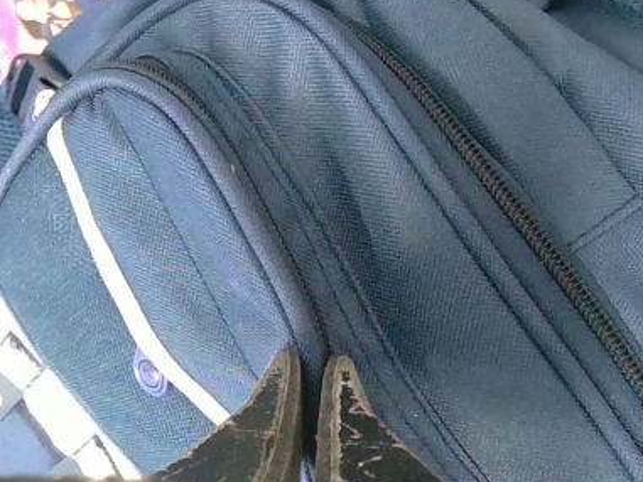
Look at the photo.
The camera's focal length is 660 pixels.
1. What distance is pixel (280, 383) from the camera at? Tell me briefly.
Pixel (280, 383) lies at roughly 11.9 centimetres from the camera.
2. Pixel (448, 5) and pixel (183, 428): distance? Tell me briefly.
Pixel (448, 5) and pixel (183, 428) are 13.4 centimetres apart.
3. Distance, pixel (539, 130) to pixel (186, 292)? Tell me briefly.
The estimated distance from pixel (186, 292) to pixel (539, 130) is 9.9 centimetres.
4. How far away does pixel (186, 292) sit from the point where this was shot? Tell me briefly.
Pixel (186, 292) appears at a camera distance of 16.9 centimetres.
